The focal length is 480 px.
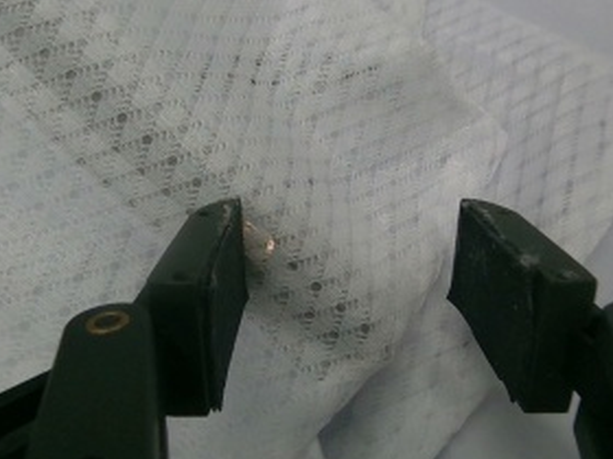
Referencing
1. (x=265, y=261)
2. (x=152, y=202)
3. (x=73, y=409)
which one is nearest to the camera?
(x=73, y=409)

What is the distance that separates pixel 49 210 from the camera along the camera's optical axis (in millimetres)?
149

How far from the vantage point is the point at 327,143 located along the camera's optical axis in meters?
0.144

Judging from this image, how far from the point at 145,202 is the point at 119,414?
9.0 cm

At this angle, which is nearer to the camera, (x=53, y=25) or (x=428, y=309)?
(x=428, y=309)

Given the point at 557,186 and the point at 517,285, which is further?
the point at 557,186

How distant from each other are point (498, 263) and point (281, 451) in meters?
0.074

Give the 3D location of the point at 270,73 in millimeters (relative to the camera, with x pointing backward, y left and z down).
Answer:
(-153, 11, -50)

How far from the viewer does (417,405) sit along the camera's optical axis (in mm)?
114

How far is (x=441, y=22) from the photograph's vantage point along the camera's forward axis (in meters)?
0.148

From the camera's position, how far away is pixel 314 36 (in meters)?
0.153

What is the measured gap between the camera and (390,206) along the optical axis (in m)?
0.132

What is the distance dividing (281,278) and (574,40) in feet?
0.361

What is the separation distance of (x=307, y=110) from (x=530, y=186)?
69mm

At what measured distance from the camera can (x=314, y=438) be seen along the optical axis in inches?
4.66

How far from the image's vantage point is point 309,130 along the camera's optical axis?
0.477ft

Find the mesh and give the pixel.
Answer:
(189,101)

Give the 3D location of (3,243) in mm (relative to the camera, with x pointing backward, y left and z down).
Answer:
(-149, 93, 4)
